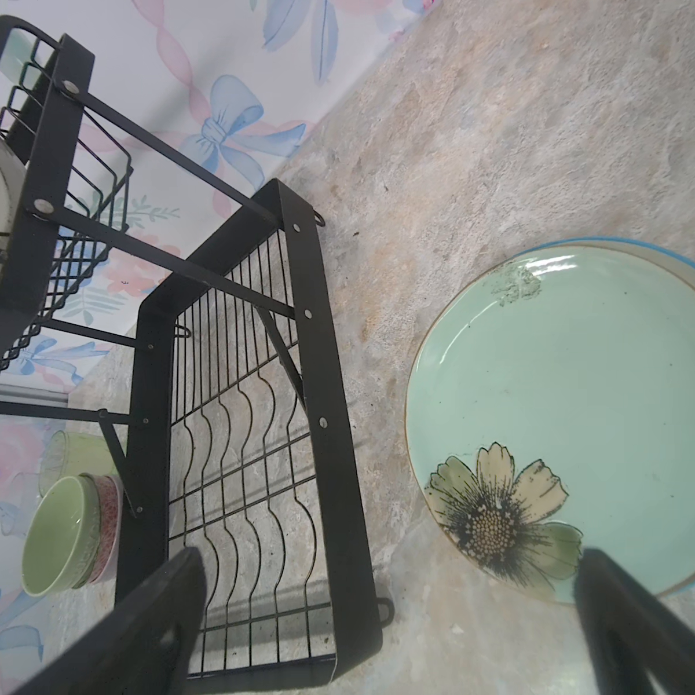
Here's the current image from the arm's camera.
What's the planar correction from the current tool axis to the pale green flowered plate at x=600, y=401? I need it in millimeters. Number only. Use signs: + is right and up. 134, -50
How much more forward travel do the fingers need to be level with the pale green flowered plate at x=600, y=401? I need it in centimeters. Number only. 14.0
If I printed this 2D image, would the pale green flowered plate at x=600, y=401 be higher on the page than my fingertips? yes
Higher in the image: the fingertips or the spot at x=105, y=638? the fingertips
